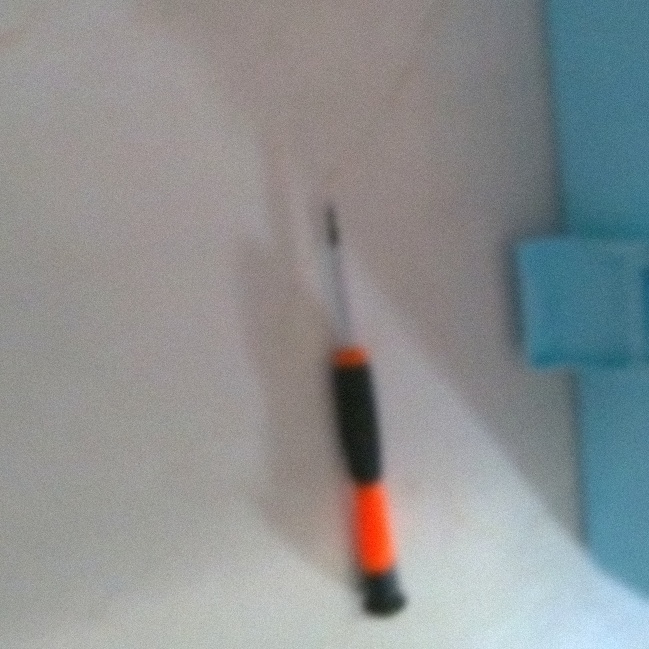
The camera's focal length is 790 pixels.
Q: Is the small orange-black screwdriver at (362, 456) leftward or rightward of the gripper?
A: right
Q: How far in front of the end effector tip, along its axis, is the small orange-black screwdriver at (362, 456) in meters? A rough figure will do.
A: 0.14 meters
